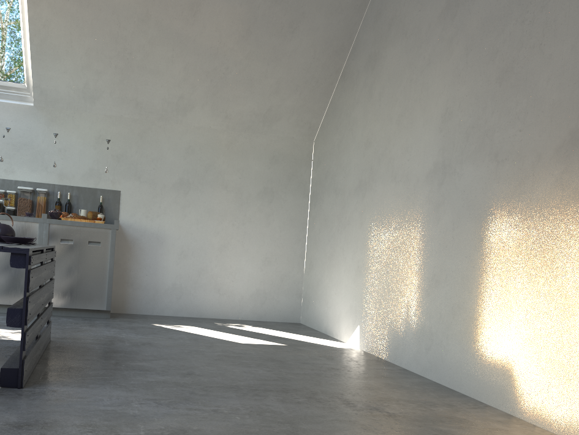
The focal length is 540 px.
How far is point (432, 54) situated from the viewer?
474 centimetres

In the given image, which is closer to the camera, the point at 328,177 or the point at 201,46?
the point at 201,46

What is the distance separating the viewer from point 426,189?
4603mm

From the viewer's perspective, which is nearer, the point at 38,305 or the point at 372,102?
the point at 38,305

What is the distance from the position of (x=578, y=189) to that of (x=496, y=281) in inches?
31.5

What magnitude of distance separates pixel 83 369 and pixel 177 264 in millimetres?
3123

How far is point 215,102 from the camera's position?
6439 millimetres

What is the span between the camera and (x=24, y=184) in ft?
19.4

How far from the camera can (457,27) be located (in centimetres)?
445

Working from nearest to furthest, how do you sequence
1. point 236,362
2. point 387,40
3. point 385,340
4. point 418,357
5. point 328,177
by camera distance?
point 236,362, point 418,357, point 385,340, point 387,40, point 328,177

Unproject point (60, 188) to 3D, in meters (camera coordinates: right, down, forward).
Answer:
(-2.67, -0.35, 6.04)

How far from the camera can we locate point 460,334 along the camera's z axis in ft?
13.1

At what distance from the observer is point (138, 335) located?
4.83 metres

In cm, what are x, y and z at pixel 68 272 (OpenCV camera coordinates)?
(-240, 59, 554)

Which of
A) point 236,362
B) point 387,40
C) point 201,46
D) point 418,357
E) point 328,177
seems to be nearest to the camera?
point 236,362

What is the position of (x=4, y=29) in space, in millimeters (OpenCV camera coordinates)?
(-3003, -2011, 5520)

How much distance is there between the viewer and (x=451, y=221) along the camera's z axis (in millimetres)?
4243

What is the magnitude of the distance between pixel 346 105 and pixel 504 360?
139 inches

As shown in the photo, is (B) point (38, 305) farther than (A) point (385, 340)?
No

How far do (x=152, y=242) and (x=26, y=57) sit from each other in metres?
2.49

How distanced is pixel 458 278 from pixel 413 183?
3.37ft

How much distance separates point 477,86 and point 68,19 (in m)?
3.97

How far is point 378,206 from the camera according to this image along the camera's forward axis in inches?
209
